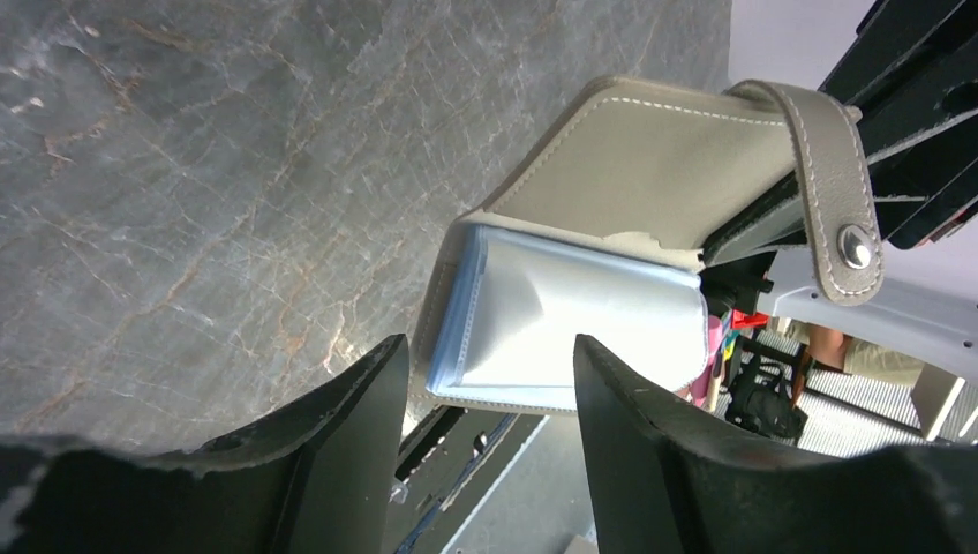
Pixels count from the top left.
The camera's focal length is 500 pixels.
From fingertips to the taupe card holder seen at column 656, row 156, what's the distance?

Roughly 69 millimetres.

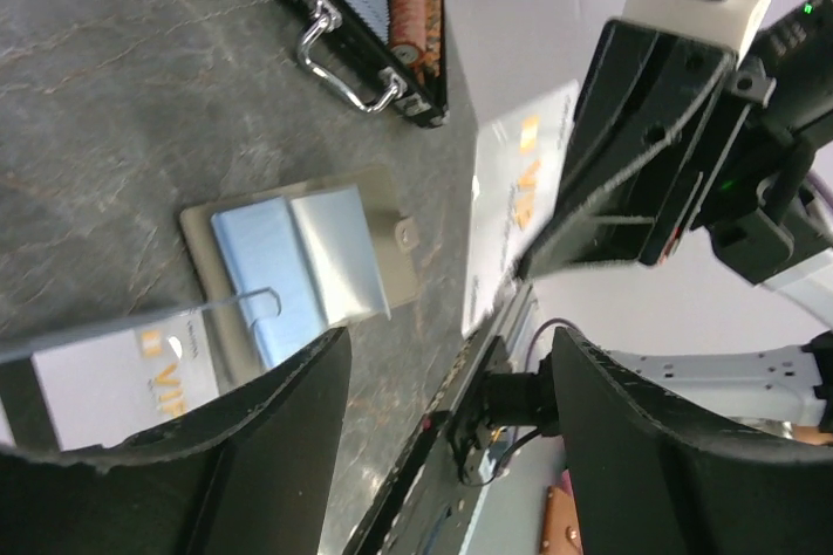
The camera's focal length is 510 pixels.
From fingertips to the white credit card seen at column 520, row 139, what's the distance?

Roughly 65 millimetres.

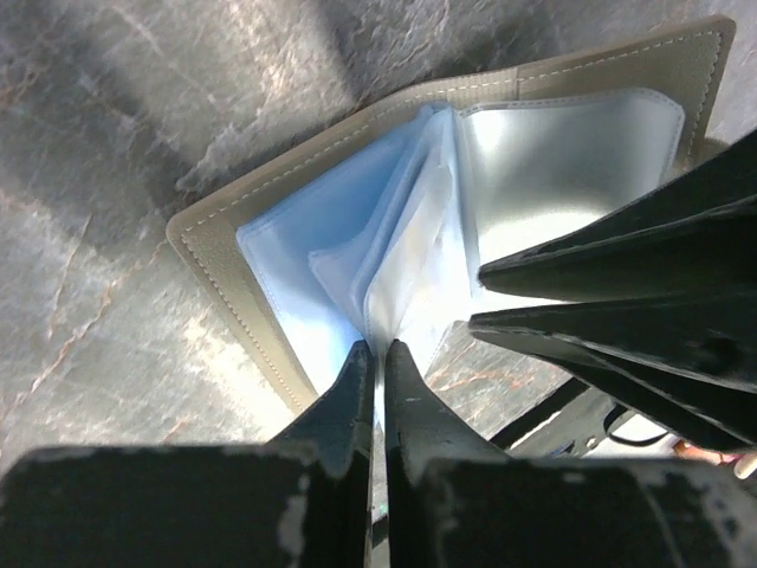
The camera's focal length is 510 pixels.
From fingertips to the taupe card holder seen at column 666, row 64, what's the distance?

Roughly 129 millimetres.

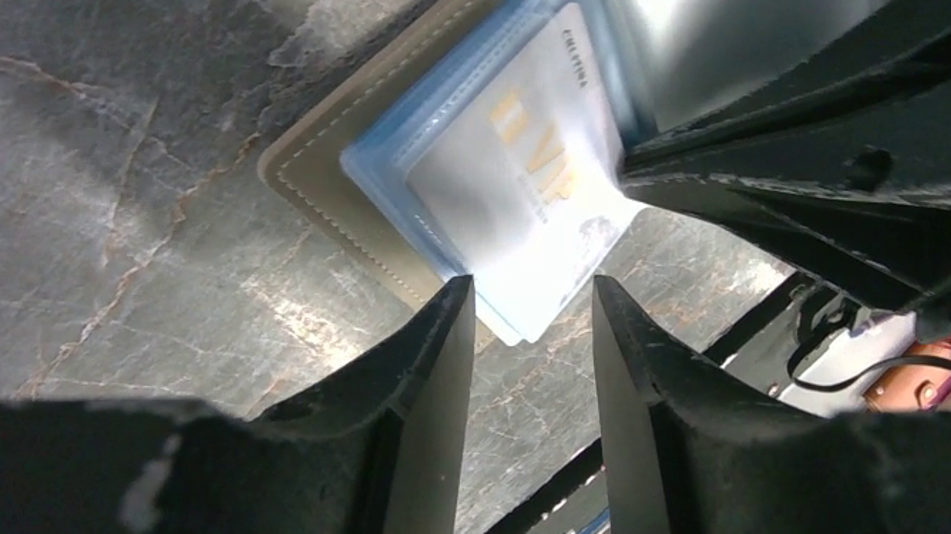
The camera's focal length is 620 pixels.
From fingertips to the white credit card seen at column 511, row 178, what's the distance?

Roughly 27 millimetres.

